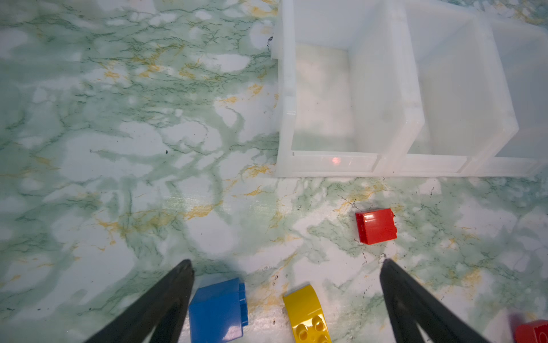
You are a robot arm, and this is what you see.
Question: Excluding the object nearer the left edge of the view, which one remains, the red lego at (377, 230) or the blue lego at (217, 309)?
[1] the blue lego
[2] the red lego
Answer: 2

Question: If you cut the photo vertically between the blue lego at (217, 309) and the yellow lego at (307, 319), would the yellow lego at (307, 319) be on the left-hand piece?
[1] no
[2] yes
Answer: 1

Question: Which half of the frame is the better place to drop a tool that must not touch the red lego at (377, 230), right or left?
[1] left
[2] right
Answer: 1

